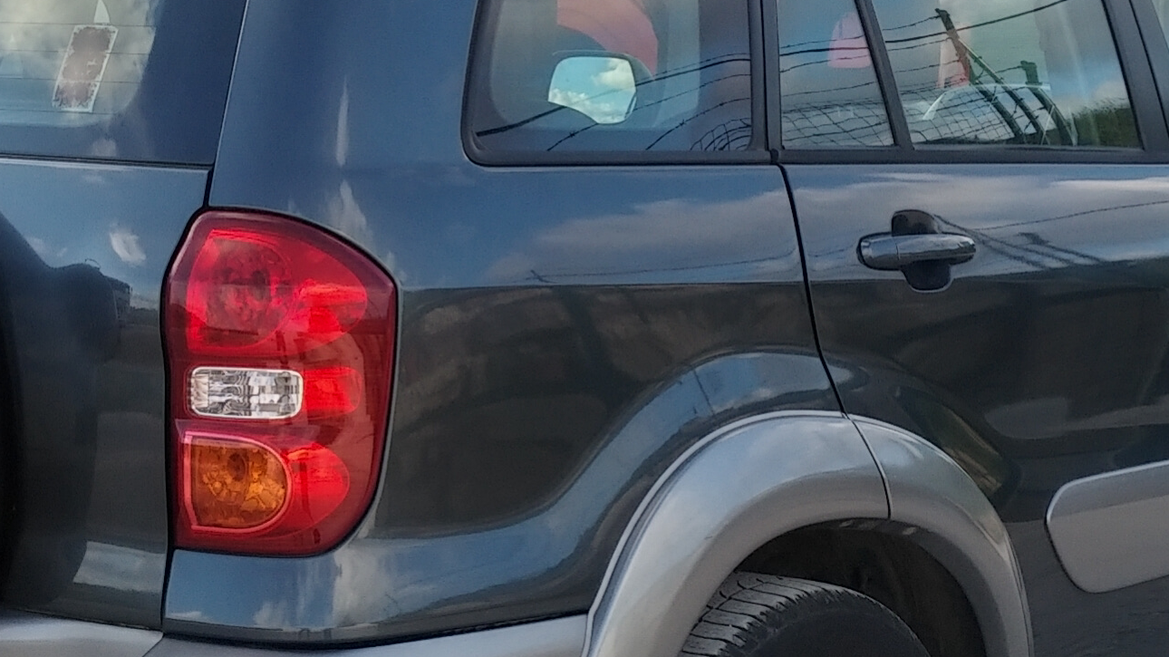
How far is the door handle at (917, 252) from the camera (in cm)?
282.1
